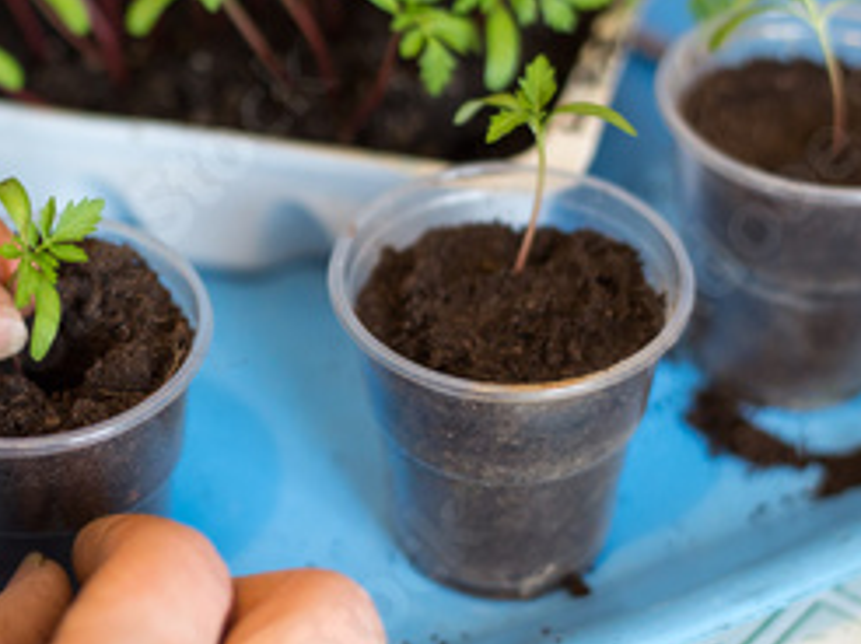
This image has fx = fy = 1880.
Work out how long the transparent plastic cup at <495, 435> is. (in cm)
7.9 centimeters
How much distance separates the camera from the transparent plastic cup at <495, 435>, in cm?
33.3 centimeters
